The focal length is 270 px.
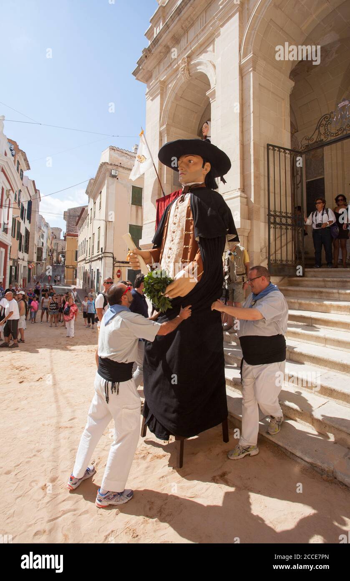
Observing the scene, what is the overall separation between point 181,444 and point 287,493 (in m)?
0.97

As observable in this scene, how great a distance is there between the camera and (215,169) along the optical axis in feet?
10.3

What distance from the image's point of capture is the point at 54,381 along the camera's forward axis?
5.41 metres

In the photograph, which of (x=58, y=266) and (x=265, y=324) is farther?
(x=58, y=266)

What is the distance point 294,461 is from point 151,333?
1808 mm

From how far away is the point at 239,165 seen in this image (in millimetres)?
6285

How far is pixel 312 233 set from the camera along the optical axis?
733 cm

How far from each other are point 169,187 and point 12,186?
55.1 ft

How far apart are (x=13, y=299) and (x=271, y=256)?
8048 mm

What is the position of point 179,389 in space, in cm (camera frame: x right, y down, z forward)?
(4, 93, 258)

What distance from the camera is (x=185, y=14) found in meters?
7.66

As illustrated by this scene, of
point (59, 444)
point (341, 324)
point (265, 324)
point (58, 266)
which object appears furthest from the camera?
point (58, 266)

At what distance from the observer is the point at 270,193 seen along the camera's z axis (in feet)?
21.6

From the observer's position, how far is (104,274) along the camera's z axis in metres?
21.8

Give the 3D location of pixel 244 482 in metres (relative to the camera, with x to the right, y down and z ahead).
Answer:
(0.60, 1.67, 2.39)

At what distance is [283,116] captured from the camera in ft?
22.5

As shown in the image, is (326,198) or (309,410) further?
(326,198)

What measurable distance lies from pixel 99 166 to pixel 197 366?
24.1 m

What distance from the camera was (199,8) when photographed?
743 cm

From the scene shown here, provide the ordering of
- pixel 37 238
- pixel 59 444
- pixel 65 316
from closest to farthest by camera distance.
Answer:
pixel 59 444 < pixel 65 316 < pixel 37 238

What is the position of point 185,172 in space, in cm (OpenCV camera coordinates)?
(11, -127, 296)
